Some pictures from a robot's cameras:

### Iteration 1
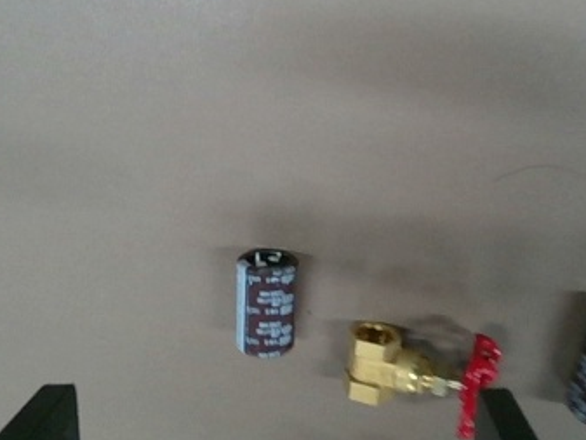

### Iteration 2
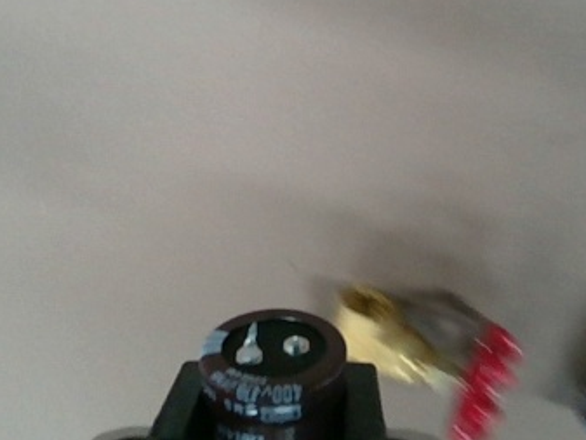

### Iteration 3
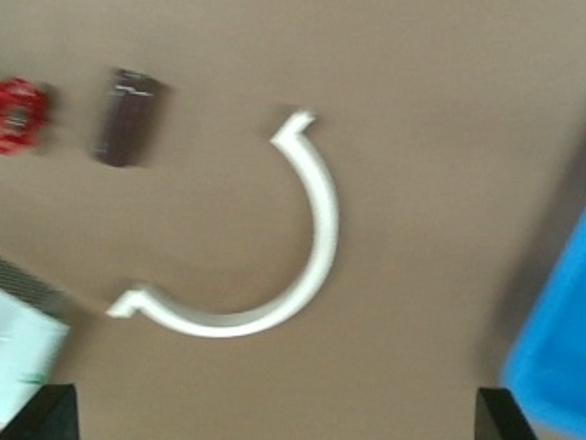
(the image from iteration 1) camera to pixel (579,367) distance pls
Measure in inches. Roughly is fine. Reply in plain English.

Looking through the camera, pixel (579,367) is about 14 inches away.

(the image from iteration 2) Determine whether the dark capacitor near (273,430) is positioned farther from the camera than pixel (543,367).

nope

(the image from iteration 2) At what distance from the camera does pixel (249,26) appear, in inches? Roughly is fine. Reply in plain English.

Seen from the camera, pixel (249,26) lies at a depth of 10 inches.

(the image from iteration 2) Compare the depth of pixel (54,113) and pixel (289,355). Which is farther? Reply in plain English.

When pixel (54,113) and pixel (289,355) are compared by camera distance, the farther is pixel (54,113).

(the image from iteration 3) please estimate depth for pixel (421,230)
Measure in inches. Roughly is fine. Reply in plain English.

The distance between the camera and pixel (421,230) comes out to 18 inches.

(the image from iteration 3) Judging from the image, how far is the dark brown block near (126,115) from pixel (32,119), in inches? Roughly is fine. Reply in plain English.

From the dark brown block near (126,115) to pixel (32,119) it is 3 inches.

